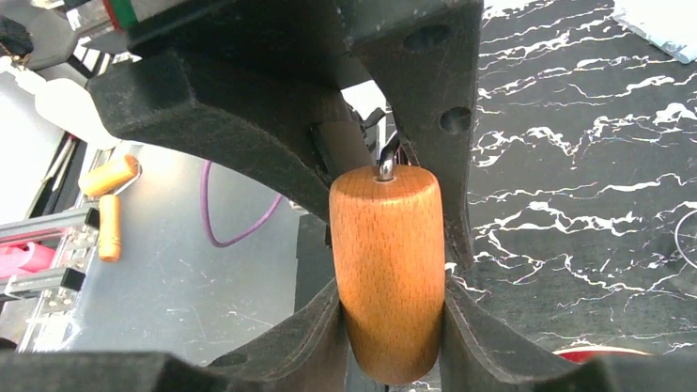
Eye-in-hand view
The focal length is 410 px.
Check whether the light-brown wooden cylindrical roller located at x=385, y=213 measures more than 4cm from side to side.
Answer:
no
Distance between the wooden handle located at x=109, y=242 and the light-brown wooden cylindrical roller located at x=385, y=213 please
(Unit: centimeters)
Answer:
Somewhere around 68.7cm.
